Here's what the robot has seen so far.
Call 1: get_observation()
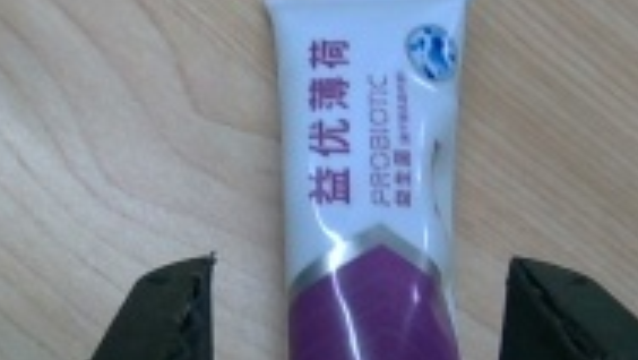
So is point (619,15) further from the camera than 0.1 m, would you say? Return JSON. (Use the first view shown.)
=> {"value": true}
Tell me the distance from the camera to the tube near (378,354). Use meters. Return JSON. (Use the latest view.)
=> {"value_m": 0.129}
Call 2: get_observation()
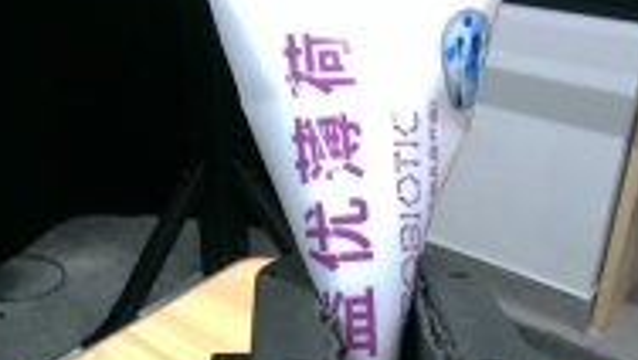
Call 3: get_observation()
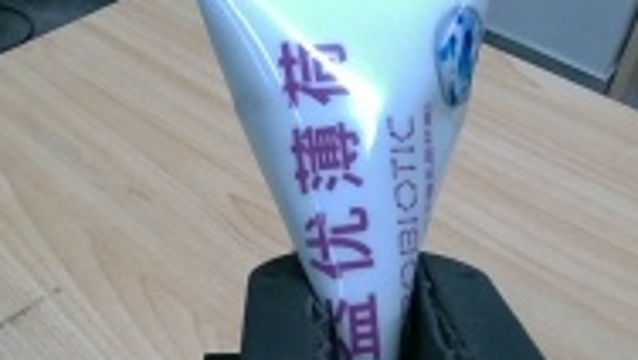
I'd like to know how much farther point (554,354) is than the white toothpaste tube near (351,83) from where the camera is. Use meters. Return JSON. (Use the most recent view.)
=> {"value_m": 0.169}
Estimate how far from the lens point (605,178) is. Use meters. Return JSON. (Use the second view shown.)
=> {"value_m": 1.347}
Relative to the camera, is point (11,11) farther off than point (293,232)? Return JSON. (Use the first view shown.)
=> {"value": true}
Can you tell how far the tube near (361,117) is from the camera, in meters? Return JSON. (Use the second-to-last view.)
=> {"value_m": 0.087}
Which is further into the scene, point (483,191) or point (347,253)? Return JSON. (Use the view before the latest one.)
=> {"value": "point (483,191)"}
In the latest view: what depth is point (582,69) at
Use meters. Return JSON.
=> {"value_m": 1.391}
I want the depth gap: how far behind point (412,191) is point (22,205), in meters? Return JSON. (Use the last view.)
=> {"value_m": 0.205}
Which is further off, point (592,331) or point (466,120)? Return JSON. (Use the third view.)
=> {"value": "point (466,120)"}
